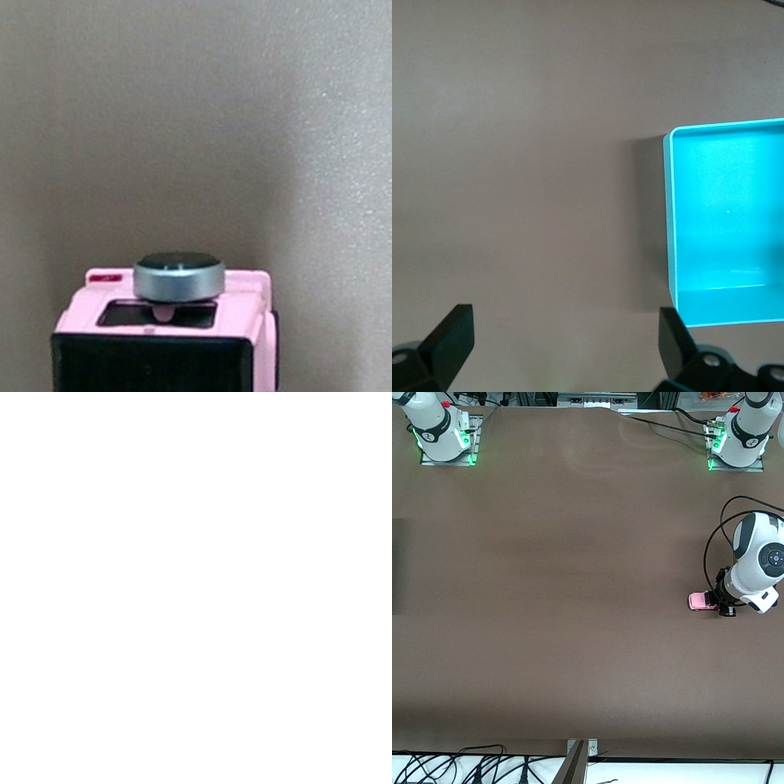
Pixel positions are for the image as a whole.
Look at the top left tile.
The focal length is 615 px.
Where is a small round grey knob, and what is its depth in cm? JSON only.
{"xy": [179, 276], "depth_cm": 12.9}
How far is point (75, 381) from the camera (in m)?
0.122
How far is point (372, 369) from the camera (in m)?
0.166
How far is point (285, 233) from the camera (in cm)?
16.3
